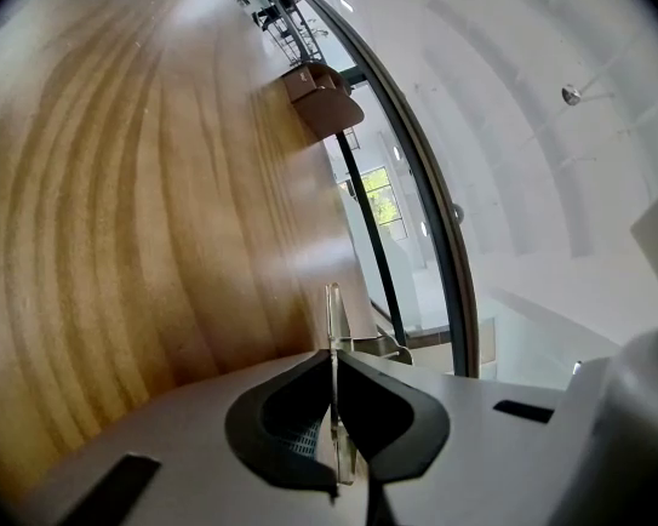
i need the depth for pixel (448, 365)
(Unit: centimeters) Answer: It's about 260.6 cm away.
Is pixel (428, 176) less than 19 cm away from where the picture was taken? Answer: No.
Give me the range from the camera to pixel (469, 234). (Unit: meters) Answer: About 4.509 m from the camera.
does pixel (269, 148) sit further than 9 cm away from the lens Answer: Yes.
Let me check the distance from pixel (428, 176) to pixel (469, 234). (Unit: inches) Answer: Close to 219.3 in.
